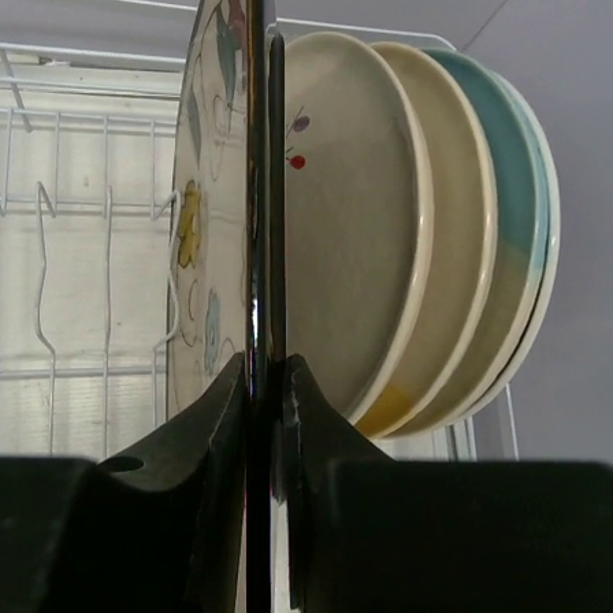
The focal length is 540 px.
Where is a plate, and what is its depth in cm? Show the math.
Position in the image: (360, 197)
Endpoints: (359, 41), (359, 416)
Span in the image = 416 - 41 = 375 px
Actual span: about 16.0 cm
Distance = focal length * actual span / span in the image = 540 * 16.0 / 375 = 23.0 cm
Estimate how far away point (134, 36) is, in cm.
38.8
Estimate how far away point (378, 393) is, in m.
0.22
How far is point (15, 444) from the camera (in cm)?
33.3
